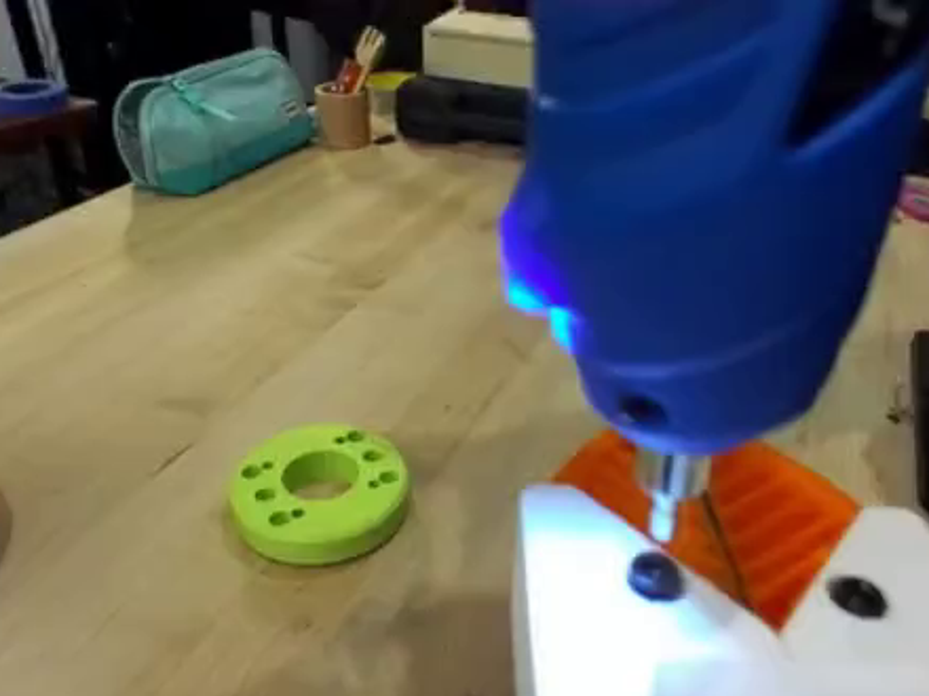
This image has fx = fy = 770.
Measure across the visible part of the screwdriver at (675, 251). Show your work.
Actual span ~ 4.1 cm
Edge pixels: (501, 223), (863, 282)
Span in the image = sqrt((863 - 501)**2 + (282 - 223)**2) = 367 px
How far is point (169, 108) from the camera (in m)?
0.70
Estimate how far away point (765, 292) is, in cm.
8.1
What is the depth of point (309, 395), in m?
0.48
